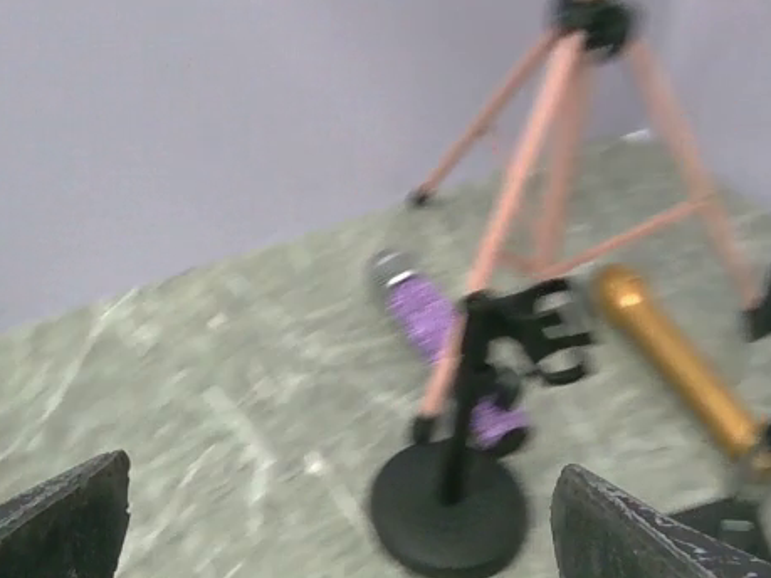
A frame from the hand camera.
gripper has to go left to reach the pink leg at [566, 51]? Format: JSON

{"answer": false}

Along the gripper's forward direction, how far do the fingertips have left to the pink leg at [566, 51] in cm? Roughly is fine. Format: JSON

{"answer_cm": 41}

